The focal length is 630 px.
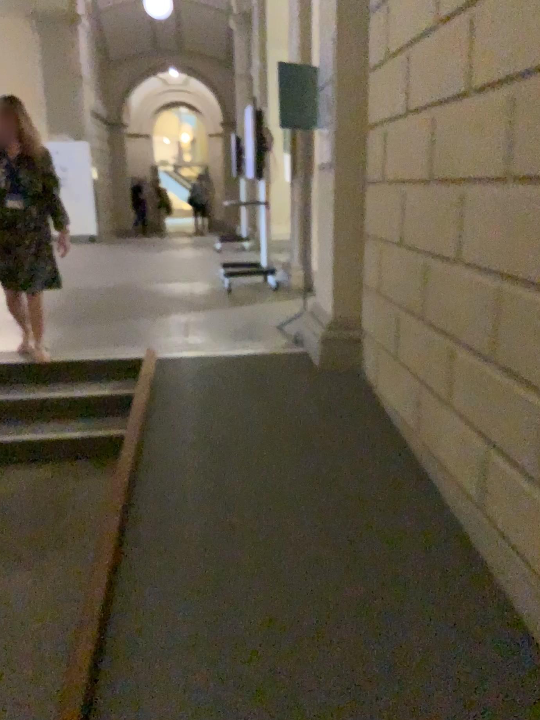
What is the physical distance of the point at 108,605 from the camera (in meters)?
1.97

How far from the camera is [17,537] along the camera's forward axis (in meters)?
2.73

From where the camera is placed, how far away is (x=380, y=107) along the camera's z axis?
10.3 ft

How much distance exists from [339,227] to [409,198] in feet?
3.23

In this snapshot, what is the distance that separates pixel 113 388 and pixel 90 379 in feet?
1.05

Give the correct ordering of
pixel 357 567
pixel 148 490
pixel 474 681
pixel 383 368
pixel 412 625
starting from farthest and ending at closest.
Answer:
pixel 383 368 > pixel 148 490 > pixel 357 567 > pixel 412 625 > pixel 474 681

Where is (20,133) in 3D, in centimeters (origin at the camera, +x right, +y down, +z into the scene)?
(-153, -139, 385)

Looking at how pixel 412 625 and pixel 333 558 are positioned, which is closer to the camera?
pixel 412 625

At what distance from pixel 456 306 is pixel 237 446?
121 centimetres

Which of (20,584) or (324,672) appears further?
(20,584)

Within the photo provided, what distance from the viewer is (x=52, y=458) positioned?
3.56 meters

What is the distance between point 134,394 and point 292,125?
207cm

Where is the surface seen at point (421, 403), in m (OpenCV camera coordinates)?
(0.65, 0.19, 2.72)

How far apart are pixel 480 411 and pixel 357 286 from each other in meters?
1.79

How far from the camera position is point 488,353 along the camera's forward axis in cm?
203

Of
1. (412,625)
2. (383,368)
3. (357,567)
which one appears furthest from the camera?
(383,368)

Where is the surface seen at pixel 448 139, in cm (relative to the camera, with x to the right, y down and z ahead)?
(65, -80, 228)

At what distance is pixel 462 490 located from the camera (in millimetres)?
2291

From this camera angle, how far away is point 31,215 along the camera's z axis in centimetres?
390

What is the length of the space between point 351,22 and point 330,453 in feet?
7.35

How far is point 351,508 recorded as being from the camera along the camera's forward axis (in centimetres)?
246

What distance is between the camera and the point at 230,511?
244 cm

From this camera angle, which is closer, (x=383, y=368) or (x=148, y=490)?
(x=148, y=490)
